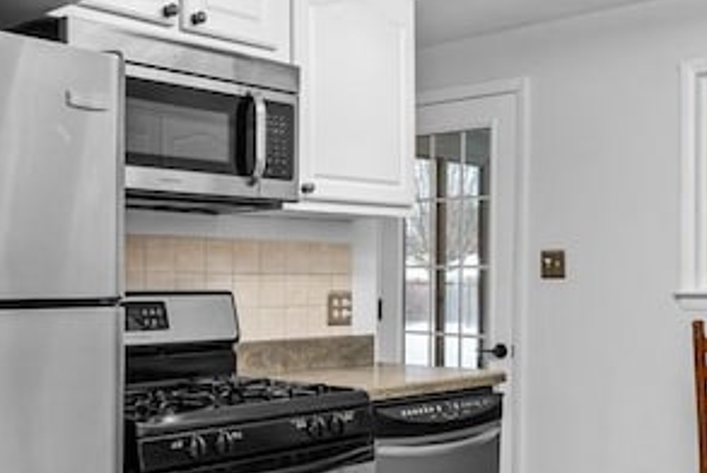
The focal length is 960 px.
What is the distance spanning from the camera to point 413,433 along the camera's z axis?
2.76m

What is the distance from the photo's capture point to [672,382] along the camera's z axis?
12.4ft

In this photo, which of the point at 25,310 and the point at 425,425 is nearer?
the point at 25,310

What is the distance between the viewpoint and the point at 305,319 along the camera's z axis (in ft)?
11.1

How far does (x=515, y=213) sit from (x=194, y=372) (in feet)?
6.49

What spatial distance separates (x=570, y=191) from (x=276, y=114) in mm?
1822

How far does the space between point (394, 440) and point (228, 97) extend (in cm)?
107

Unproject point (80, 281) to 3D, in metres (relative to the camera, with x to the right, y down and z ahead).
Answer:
(-0.54, 0.09, 1.90)

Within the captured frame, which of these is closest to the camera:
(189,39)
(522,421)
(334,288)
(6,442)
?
(6,442)

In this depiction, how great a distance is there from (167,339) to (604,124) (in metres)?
2.19

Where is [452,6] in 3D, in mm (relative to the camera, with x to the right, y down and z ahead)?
(409, -946, 3986)

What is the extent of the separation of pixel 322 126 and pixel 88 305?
4.10 ft

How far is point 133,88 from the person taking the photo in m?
2.44

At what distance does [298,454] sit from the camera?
2.34 m

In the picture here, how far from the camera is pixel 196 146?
2.58 metres

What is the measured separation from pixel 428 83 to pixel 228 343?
2208 millimetres

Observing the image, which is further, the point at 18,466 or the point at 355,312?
the point at 355,312

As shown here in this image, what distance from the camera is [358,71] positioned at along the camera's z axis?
3.10 metres

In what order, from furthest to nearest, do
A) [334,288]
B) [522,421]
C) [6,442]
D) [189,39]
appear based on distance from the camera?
[522,421], [334,288], [189,39], [6,442]

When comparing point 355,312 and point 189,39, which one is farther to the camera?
point 355,312

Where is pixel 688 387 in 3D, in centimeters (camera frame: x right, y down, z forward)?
(132, 60, 373)

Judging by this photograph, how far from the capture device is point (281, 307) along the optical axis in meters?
3.31

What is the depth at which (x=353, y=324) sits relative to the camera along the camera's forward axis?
11.7 feet
